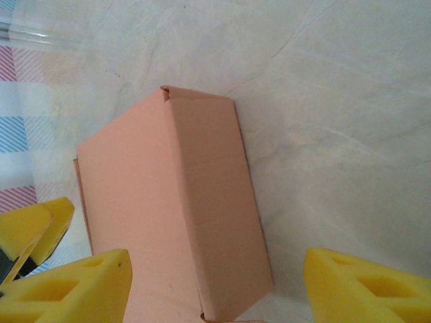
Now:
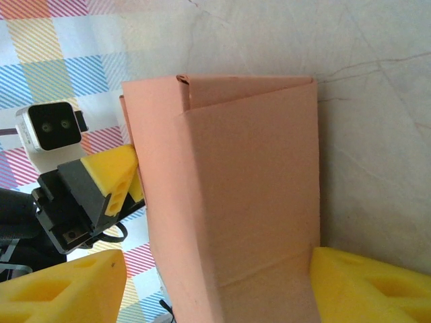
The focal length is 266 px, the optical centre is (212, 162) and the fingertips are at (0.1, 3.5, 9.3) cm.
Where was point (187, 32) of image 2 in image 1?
[116, 95]
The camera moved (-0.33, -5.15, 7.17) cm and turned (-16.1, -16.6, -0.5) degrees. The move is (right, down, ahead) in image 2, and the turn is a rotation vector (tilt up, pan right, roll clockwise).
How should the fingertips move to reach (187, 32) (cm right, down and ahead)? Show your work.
In image 1: (116, 95)
Lens distortion: small
With the camera's turn undone = (116, 95) rotated by (16.1, 16.6, 0.5) degrees = (192, 13)
Parallax in y = 13 - 32 = -19 px
Pixels from centre = 13 - 162 = -149 px
Depth = (focal length · move down - pixels from centre · move ahead) / parallax = (266 · (-5.15) - (-149) · 7.17) / (-19) = (-1369.9 - (-1068.33)) / (-19) = -301.57 / (-19) = 15.9 cm
Right of the camera = (x - centre x) · depth / focal length = (187 - 212) · 15.9 / 266 = -1.5 cm
Down from the camera = (y - centre y) · depth / focal length = (32 - 162) · 15.9 / 266 = -7.8 cm
Offset = (right, down, depth) - fingertips = (-1.5, -7.8, 15.9) - (0.1, 3.5, 9.3) = (-1.6, -11.3, 6.6) cm
Would the fingertips close on that exact spot? no
